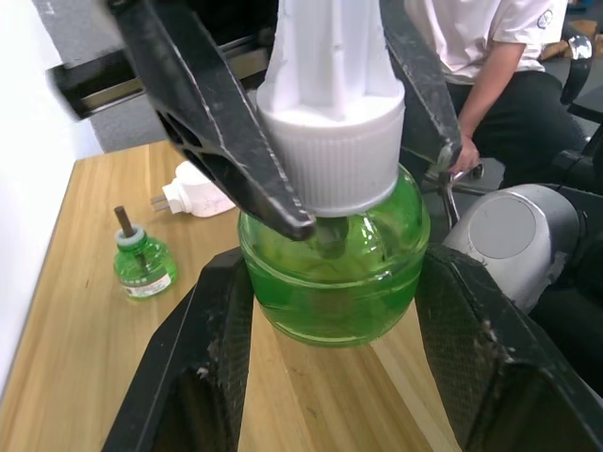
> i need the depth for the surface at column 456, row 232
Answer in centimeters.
36.4 cm
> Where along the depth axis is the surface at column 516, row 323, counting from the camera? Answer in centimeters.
6.1 cm
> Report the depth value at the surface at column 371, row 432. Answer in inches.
8.1 in
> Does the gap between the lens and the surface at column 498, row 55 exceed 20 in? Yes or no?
yes
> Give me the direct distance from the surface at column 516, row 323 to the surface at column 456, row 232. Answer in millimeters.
327 mm
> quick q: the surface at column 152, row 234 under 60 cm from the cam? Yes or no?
yes
